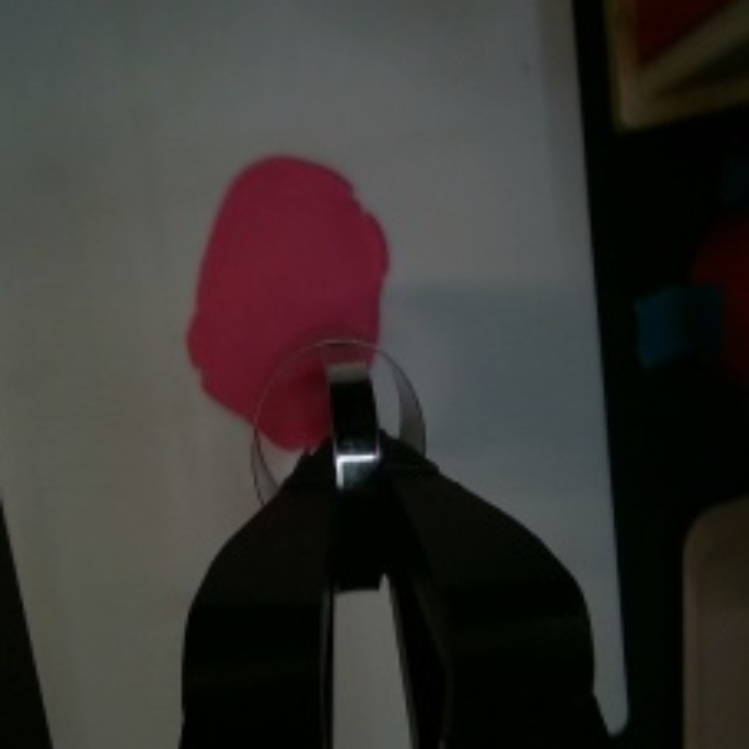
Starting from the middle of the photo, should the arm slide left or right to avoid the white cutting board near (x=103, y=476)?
right
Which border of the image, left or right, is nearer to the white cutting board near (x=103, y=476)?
left
